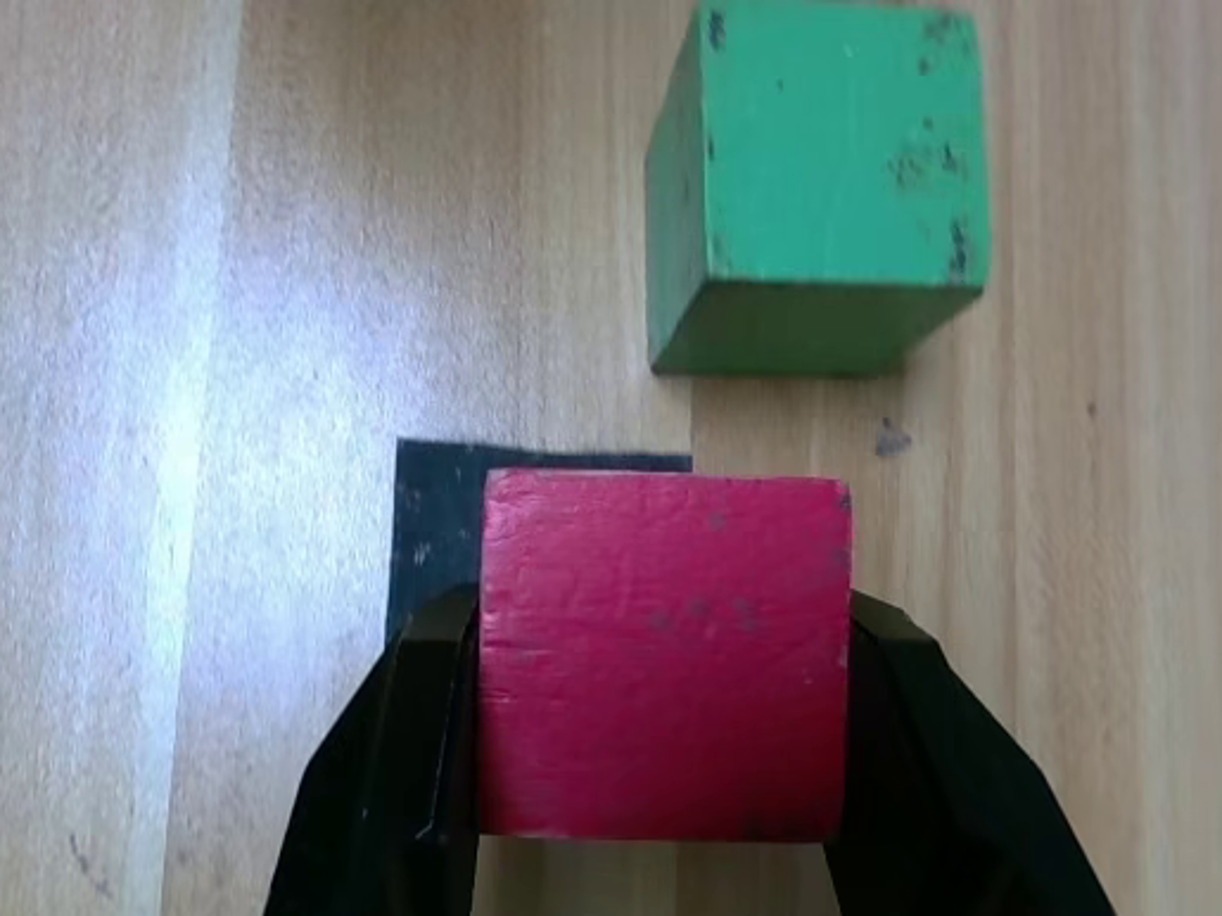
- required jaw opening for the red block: 4.0 centimetres.
